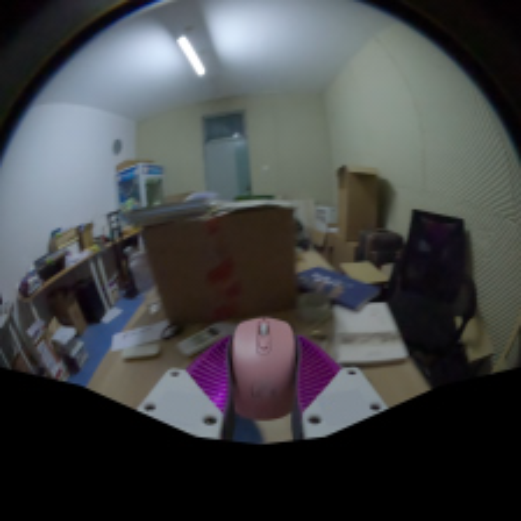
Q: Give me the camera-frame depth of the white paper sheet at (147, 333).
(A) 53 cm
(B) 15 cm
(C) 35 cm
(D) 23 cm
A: (A)
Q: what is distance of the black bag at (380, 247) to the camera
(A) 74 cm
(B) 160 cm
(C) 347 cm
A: (B)
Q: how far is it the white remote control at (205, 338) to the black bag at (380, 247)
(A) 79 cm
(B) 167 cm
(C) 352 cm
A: (B)
